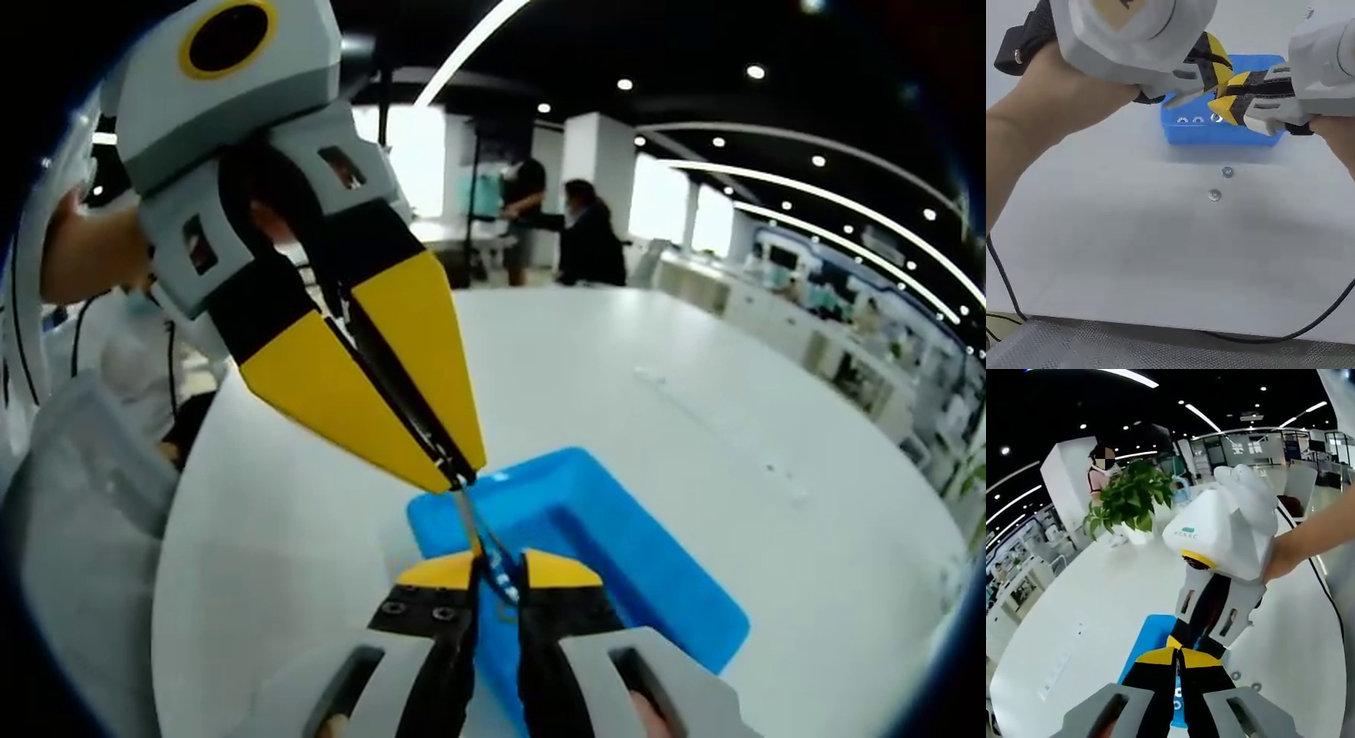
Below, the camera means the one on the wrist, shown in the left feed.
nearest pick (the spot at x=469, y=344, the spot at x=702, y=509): The spot at x=702, y=509.
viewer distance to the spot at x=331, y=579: 165 millimetres.
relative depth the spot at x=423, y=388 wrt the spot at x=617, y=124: -2449 millimetres.
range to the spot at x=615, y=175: 2905 millimetres.
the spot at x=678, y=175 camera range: 3582 millimetres.
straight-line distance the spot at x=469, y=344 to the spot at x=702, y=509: 375 millimetres.
